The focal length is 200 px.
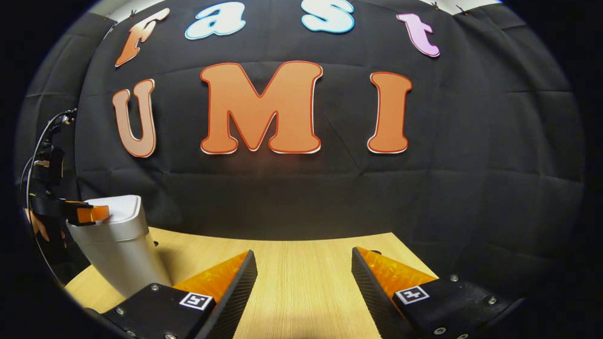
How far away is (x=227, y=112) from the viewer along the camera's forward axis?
50.3 cm

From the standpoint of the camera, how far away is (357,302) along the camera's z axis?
0.359 metres

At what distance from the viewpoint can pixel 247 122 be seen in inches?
20.26

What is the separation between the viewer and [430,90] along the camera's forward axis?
20.08 inches

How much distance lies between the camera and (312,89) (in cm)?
49.7

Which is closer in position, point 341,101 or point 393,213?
point 341,101

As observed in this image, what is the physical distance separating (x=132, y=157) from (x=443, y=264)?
1545mm

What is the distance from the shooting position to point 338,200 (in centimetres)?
61.7

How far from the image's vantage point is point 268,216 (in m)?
0.624

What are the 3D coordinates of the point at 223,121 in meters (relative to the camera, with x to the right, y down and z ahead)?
(-0.224, -0.157, 0.510)

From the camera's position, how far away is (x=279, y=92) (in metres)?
0.493

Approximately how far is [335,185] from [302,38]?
532 mm

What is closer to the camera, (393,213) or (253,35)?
(253,35)

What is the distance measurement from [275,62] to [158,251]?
0.826 meters

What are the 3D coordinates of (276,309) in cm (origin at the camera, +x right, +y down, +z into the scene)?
(-5.7, 38.0, 34.6)

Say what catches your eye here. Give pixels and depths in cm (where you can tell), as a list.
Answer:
- white plastic garbage bin (117, 240)
- pale wooden desktop (301, 282): 45.3 cm

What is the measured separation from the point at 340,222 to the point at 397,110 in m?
0.464
